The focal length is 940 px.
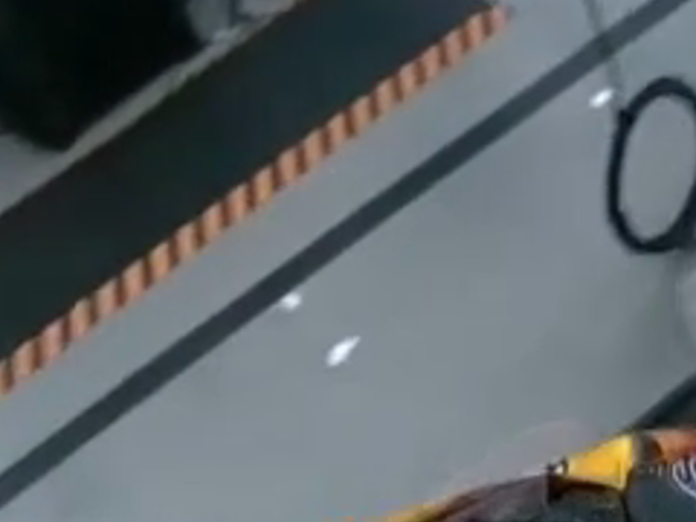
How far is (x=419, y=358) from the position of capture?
5.179 feet

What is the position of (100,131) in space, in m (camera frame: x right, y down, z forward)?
(-0.544, -0.286, 2.343)

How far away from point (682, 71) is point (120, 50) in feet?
4.194

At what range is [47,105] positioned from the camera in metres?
2.308

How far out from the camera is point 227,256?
1922 millimetres

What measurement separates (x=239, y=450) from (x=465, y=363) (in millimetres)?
404

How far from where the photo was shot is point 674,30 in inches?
73.30

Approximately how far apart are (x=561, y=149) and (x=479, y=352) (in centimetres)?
46.2

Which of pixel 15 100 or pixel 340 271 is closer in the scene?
pixel 340 271

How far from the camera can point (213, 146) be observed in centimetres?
215.4

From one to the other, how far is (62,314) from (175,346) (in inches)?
11.65

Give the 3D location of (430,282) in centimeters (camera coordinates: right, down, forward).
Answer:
(15.1, 3.9, 167.5)

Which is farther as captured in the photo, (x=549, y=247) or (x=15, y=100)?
(x=15, y=100)

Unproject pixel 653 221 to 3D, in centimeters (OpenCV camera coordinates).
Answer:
(50.4, -6.8, 150.3)

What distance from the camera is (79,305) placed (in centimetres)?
198.7

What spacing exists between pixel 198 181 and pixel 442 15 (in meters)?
0.643

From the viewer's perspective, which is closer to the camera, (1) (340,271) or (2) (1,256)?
(1) (340,271)

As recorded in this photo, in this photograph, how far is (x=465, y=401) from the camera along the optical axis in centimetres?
148.9

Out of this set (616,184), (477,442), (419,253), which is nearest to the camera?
(477,442)

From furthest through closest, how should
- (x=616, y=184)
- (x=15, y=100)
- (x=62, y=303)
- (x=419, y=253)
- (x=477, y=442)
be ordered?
(x=15, y=100)
(x=62, y=303)
(x=419, y=253)
(x=616, y=184)
(x=477, y=442)

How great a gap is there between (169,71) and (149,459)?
108.1 centimetres

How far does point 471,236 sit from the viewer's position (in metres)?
1.704

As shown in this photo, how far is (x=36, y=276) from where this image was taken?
2.096 meters
